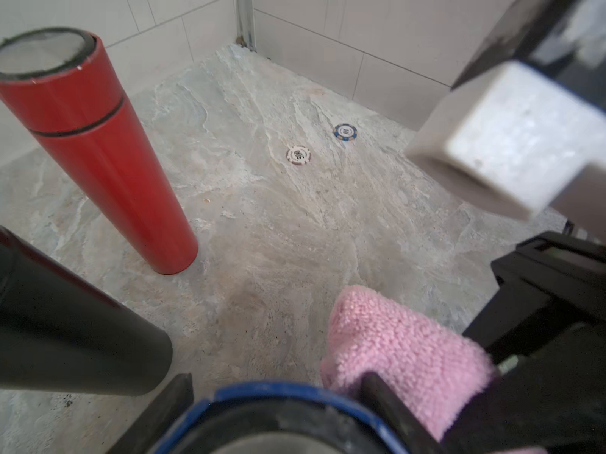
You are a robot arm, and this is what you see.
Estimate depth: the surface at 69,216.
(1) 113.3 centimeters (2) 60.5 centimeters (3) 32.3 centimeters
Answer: 3
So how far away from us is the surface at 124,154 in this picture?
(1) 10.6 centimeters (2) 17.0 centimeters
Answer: 2
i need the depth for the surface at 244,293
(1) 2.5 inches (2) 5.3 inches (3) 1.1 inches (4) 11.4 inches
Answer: 4
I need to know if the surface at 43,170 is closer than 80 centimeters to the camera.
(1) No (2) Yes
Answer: 2
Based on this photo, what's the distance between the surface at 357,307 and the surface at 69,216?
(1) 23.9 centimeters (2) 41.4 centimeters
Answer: 2
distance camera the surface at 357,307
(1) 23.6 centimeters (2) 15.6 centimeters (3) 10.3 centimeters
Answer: 3
